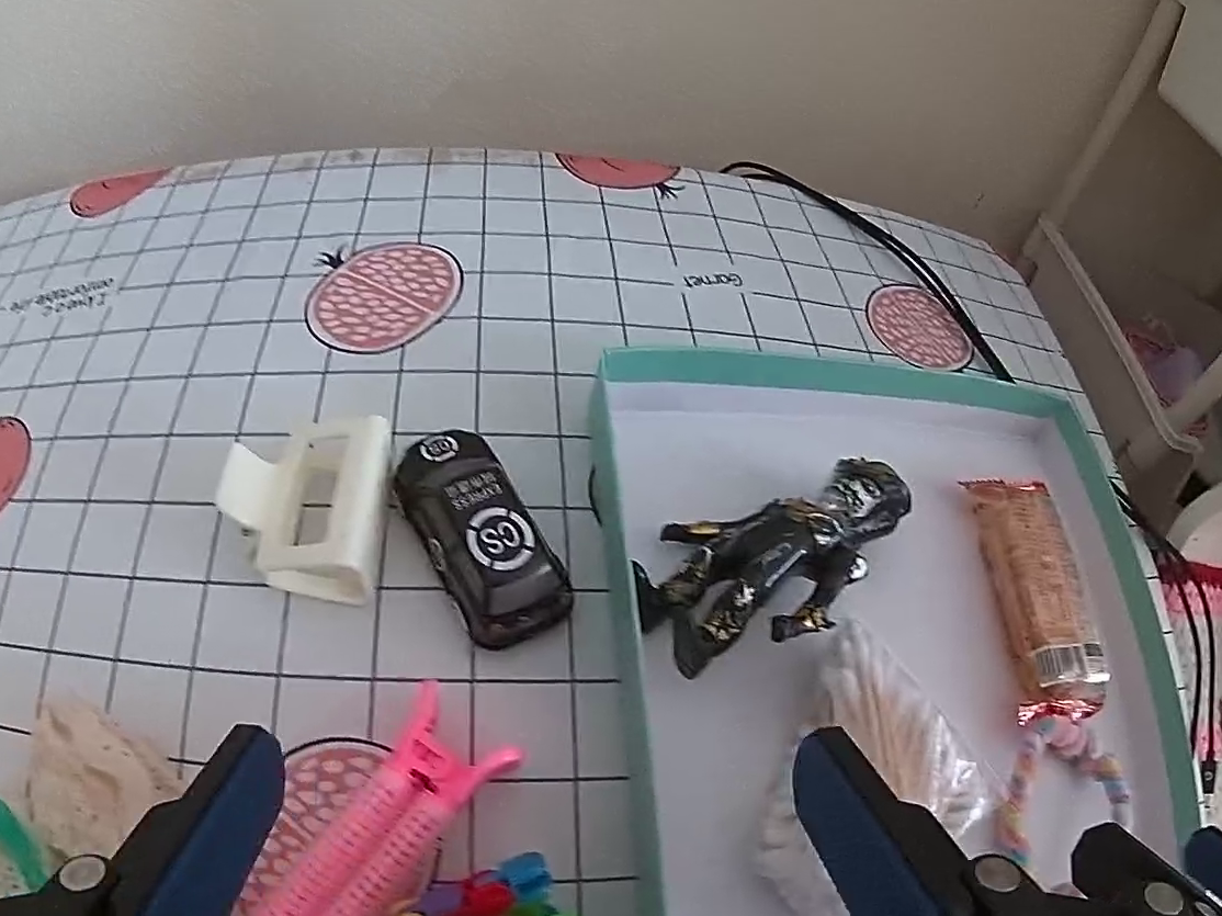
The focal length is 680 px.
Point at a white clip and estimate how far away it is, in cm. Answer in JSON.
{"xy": [312, 523], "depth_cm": 17.7}
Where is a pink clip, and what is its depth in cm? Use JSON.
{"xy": [362, 871], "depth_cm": 14.1}
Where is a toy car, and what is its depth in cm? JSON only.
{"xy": [484, 551], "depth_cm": 17.4}
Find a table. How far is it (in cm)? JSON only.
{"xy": [121, 408], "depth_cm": 21.9}
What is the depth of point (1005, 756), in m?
0.18
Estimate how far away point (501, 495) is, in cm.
18.1
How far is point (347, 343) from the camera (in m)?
0.24
